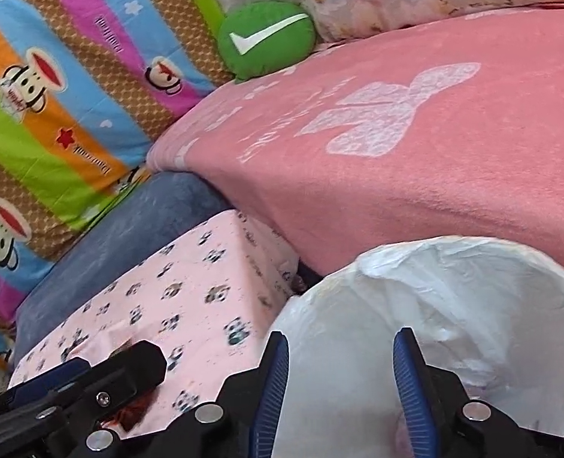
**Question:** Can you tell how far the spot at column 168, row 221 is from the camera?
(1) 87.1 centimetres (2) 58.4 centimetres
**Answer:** 1

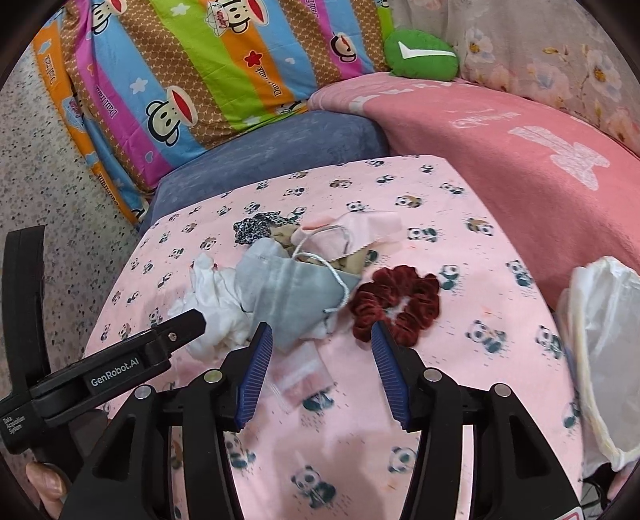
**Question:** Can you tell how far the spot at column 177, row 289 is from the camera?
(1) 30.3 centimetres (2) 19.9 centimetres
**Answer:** 1

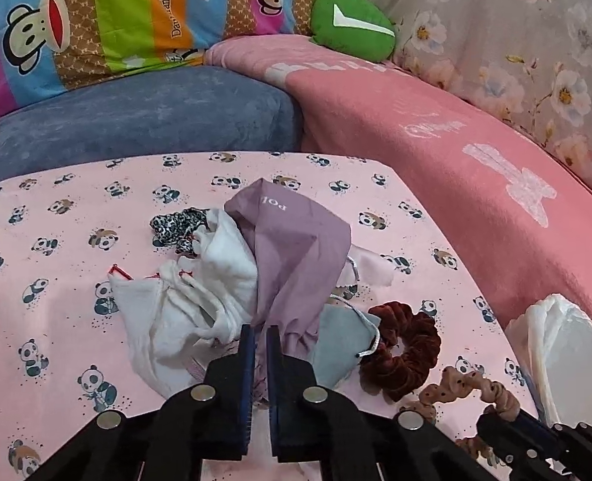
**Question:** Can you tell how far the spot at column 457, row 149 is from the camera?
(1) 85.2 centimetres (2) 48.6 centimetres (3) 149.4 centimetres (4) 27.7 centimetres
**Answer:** 2

